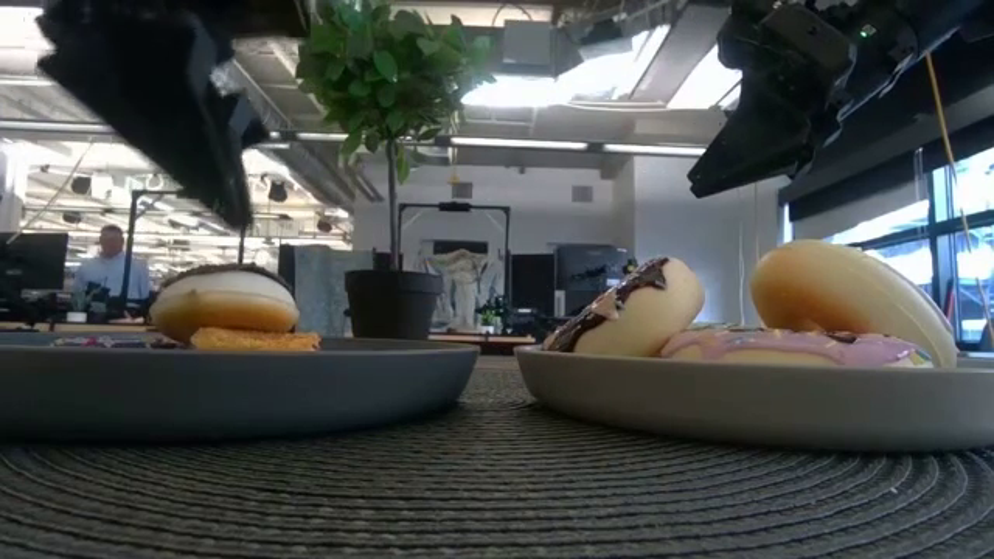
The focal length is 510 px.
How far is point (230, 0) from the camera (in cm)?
24.1
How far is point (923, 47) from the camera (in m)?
0.327
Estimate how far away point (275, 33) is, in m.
0.268
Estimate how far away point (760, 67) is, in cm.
38.8
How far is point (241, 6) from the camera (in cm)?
24.6
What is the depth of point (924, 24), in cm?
31.9
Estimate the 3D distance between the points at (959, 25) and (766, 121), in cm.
12.9
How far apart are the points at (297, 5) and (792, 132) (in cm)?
30.1
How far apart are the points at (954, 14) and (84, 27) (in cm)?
46.5
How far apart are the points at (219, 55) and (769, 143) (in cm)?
33.5
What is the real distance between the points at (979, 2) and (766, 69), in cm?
12.0
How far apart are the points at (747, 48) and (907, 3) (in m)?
0.092
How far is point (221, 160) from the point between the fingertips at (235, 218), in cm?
2.7
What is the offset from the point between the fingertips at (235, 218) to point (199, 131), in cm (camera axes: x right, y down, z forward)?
-0.5, -3.4, -1.8
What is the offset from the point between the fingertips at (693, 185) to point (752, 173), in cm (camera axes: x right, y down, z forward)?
4.5, -1.0, 0.1
